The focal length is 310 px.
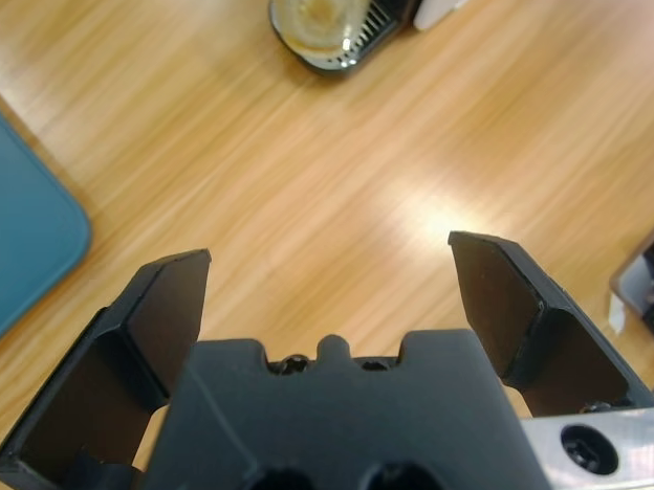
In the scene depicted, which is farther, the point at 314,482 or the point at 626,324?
the point at 626,324

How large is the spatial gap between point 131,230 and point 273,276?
0.119 meters

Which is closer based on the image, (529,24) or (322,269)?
(322,269)

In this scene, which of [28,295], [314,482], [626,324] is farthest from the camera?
[626,324]

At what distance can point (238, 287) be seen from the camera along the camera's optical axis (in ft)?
0.837

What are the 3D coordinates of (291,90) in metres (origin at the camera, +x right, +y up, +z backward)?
(-0.029, 0.127, -0.267)

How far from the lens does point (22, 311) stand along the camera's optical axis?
9.35 inches

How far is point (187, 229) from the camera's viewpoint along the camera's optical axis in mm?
256

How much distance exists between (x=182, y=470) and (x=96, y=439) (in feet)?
0.140

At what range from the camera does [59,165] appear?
253 mm

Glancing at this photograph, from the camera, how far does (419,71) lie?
0.274 meters

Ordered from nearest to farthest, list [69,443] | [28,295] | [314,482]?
[314,482]
[69,443]
[28,295]

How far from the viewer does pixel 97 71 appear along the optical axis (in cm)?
25.9

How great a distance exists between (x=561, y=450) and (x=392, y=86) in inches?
11.12

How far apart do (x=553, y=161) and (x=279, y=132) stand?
0.240 meters

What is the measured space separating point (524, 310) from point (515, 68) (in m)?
0.288

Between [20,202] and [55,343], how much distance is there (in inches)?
4.57

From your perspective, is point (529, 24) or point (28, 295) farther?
point (529, 24)

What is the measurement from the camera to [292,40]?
0.236 meters

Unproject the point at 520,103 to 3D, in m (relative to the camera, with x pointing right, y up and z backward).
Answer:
(0.169, 0.124, -0.277)

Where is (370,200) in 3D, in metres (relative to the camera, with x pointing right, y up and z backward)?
(0.037, 0.037, -0.265)

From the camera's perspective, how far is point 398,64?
273 millimetres

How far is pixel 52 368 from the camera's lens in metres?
0.243
